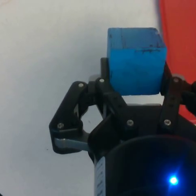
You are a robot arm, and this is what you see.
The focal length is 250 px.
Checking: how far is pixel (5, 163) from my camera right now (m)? 0.538 m
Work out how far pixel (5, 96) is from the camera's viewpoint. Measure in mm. 444 mm
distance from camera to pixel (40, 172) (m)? 0.554 m
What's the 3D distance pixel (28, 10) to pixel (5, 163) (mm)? 336 mm
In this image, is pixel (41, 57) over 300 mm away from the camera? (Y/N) Y
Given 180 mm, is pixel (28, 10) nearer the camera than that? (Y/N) N
